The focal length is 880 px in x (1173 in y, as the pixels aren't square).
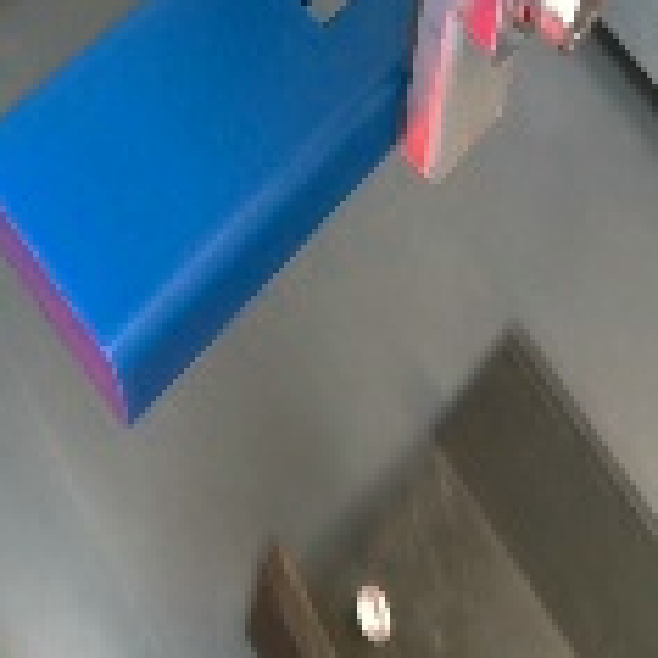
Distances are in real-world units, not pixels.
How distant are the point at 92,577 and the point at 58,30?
16.0 cm

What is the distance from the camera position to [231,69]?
13.0 cm

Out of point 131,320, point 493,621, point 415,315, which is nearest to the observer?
point 131,320

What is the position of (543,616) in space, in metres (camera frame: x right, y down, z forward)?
(0.066, 0.066, 0.283)

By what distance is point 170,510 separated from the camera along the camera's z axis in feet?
0.929

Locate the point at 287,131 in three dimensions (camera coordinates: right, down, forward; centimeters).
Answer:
(-0.6, -2.2, 12.6)

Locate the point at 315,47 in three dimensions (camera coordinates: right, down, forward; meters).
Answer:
(-0.002, -0.033, 0.134)

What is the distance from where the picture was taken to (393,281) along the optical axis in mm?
320

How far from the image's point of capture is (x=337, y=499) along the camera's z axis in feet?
0.959

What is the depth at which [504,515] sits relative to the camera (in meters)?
0.287

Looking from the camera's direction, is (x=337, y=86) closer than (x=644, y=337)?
Yes

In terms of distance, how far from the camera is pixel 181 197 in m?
0.120

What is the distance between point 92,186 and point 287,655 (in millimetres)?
143

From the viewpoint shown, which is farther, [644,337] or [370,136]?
[644,337]

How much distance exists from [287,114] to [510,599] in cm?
18.8

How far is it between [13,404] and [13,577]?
42 millimetres

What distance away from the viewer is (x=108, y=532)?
0.914ft

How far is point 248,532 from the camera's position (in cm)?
28.5

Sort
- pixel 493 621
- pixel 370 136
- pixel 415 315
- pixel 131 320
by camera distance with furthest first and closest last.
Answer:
pixel 415 315 > pixel 493 621 > pixel 370 136 > pixel 131 320

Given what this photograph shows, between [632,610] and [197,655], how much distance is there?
130 mm

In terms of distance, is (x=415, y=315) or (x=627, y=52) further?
(x=627, y=52)

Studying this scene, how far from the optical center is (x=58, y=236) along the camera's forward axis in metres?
0.116
